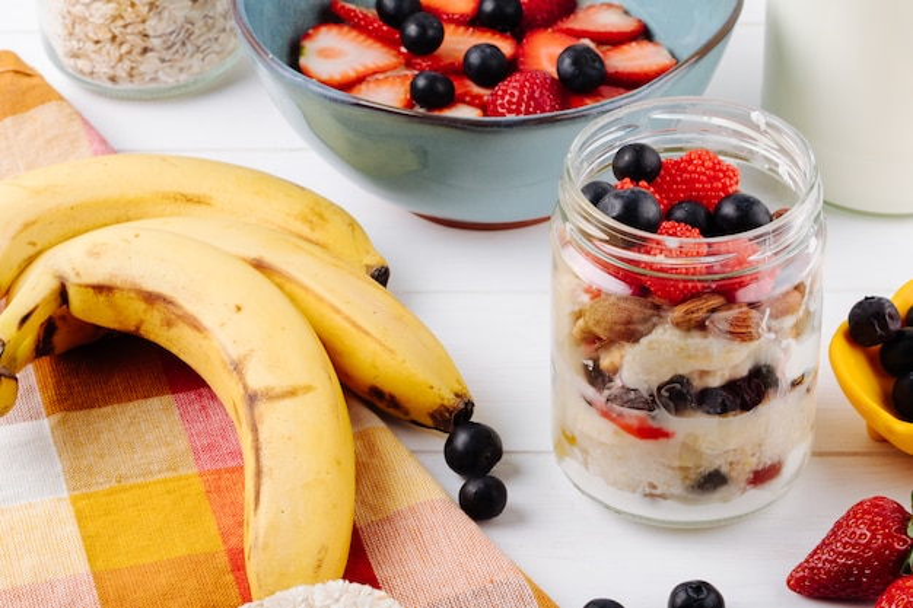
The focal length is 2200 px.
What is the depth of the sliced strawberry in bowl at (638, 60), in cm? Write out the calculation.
Edges: (606, 77), (676, 59)
True size ~ 2.6 cm
Apparent size = sqrt((676 - 606)**2 + (77 - 59)**2) = 72 px
Distance = focal length * true size / apparent size = 2200 * 2.6 / 72 = 79.4 cm
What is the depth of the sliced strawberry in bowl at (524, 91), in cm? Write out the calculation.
Edges: (486, 100), (562, 95)
True size ~ 2.7 cm
Apparent size = sqrt((562 - 486)**2 + (100 - 95)**2) = 76 px
Distance = focal length * true size / apparent size = 2200 * 2.7 / 76 = 78.2 cm
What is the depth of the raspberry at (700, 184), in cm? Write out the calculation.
Edges: (649, 183), (739, 183)
True size ~ 2.7 cm
Apparent size = 739 - 649 = 90 px
Distance = focal length * true size / apparent size = 2200 * 2.7 / 90 = 66.0 cm
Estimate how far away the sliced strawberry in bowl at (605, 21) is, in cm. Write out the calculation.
Edges: (554, 26), (645, 26)
True size ~ 3.4 cm
Apparent size = 645 - 554 = 91 px
Distance = focal length * true size / apparent size = 2200 * 3.4 / 91 = 82.2 cm
